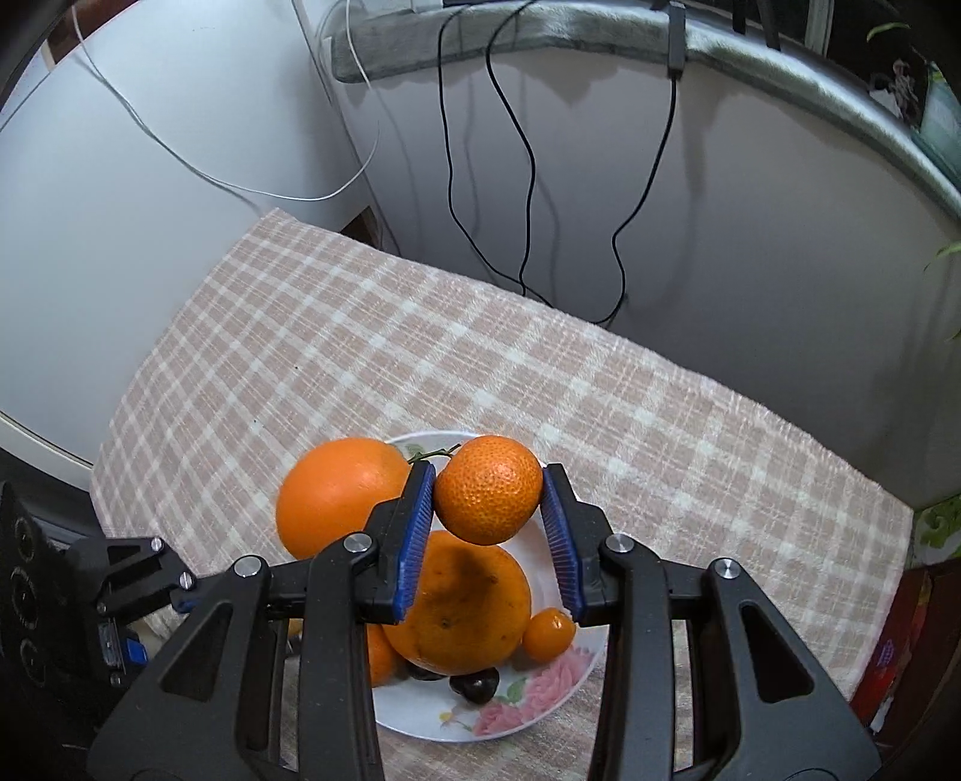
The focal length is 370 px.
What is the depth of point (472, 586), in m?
0.14
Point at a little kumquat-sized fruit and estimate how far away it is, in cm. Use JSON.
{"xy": [548, 634], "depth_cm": 14.0}
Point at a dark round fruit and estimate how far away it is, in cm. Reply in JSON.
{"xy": [475, 682], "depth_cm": 13.6}
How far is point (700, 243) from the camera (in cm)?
31.6
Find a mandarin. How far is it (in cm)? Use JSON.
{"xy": [488, 497], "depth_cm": 10.4}
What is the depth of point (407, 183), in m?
0.50
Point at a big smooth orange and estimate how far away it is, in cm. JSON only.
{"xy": [337, 499], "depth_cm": 14.1}
